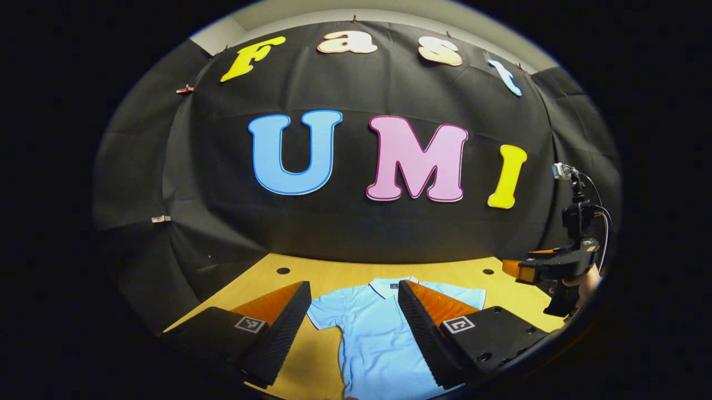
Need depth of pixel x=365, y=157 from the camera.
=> About 53.4 centimetres.
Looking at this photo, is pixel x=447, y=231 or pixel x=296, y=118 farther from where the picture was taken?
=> Pixel x=447, y=231.
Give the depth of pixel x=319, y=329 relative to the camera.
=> About 32.2 centimetres.
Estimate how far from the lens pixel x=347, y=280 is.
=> About 56.1 centimetres.
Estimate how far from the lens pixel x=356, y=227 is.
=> About 62.0 centimetres.
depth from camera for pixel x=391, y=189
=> About 55.1 centimetres.
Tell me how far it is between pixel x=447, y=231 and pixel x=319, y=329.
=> About 56.3 centimetres.
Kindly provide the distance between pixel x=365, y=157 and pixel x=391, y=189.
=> About 13.9 centimetres.
